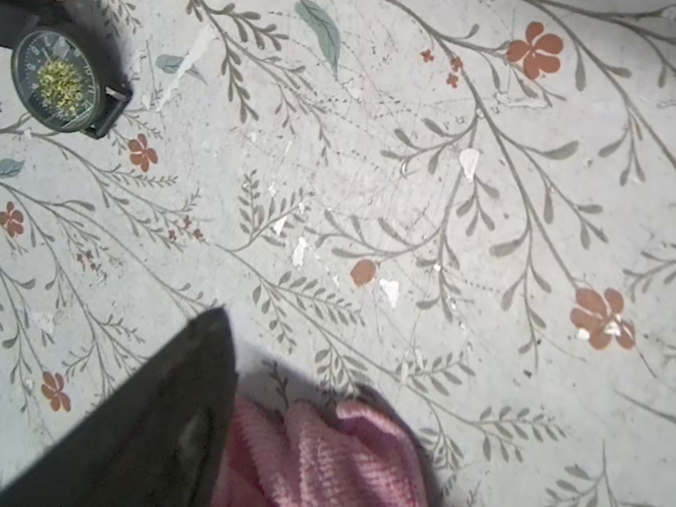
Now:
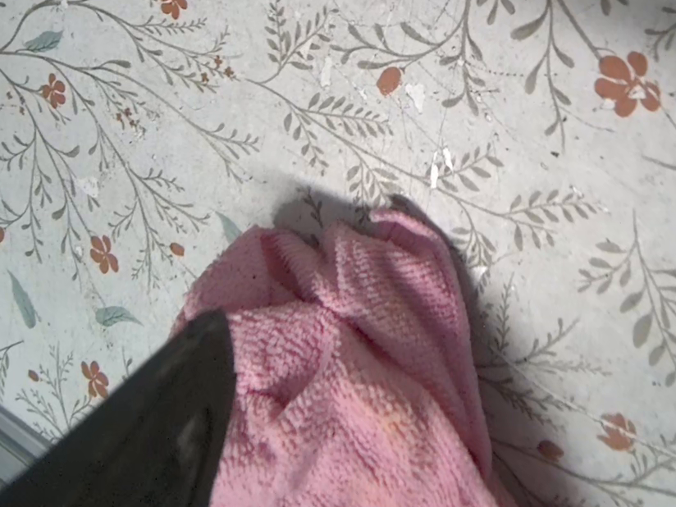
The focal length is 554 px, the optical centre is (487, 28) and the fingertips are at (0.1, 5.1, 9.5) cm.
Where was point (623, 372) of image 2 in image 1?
out of view
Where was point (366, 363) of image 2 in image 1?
out of view
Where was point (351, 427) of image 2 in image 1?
out of view
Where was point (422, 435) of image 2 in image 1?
out of view
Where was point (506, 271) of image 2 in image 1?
[473, 479]
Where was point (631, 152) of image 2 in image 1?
[603, 384]
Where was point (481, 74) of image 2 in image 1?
[457, 282]
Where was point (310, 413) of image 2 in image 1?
out of view
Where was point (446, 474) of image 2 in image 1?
out of view
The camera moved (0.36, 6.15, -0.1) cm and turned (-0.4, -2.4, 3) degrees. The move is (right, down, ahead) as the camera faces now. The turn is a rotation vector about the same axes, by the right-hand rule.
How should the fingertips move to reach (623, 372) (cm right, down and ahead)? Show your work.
Same point in image 1: out of view, so can't triangulate
Depth by eye ~ 17.2 cm
Right of the camera ~ 4.3 cm
Down from the camera ~ 10.0 cm
Offset = (right, down, depth) - fingertips = (4.3, 10.0, 17.2) - (0.1, 5.1, 9.5) = (4.2, 4.9, 7.7) cm
Is that point where the fingertips would close? no
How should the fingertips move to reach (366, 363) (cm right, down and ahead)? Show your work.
Same point in image 1: out of view, so can't triangulate
Depth by eye ~ 16.5 cm
Right of the camera ~ -3.6 cm
Down from the camera ~ 9.3 cm
Offset = (right, down, depth) - fingertips = (-3.6, 9.3, 16.5) - (0.1, 5.1, 9.5) = (-3.7, 4.2, 7.0) cm
Is that point where the fingertips would close? no
